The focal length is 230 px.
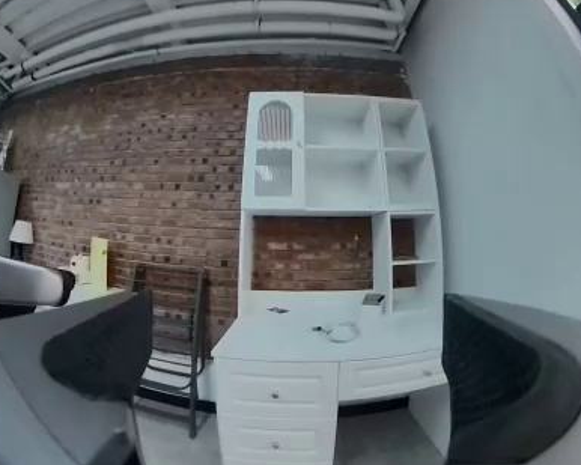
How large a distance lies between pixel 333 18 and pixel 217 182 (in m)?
1.40

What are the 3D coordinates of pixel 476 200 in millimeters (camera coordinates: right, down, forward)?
(866, -111, 876)

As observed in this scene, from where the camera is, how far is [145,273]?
1329 mm

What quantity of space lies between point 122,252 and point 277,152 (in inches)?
48.31

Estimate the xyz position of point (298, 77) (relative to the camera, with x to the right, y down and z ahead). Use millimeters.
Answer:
(62, -1120, 1395)

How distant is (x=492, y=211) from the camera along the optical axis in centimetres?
78.2

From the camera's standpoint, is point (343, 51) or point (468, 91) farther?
point (343, 51)

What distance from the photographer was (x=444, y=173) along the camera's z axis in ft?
3.62

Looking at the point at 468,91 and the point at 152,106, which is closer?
the point at 468,91

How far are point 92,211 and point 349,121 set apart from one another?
6.288 feet

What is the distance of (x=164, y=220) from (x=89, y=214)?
664 mm

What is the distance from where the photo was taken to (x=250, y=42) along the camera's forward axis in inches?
49.26

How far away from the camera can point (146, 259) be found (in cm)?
133.7

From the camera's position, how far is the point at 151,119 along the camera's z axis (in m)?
1.37

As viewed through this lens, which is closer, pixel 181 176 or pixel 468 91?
pixel 468 91

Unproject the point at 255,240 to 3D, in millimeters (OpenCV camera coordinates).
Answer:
(-210, 47, 1349)

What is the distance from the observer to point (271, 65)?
1397 mm

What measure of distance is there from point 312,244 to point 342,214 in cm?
27.6

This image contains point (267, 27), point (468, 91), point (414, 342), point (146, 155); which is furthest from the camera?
point (146, 155)

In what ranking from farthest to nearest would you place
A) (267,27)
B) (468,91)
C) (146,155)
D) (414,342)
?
1. (146,155)
2. (267,27)
3. (468,91)
4. (414,342)

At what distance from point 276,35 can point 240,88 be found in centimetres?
48.4

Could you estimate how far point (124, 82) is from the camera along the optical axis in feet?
4.51

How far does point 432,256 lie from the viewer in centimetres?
106.9
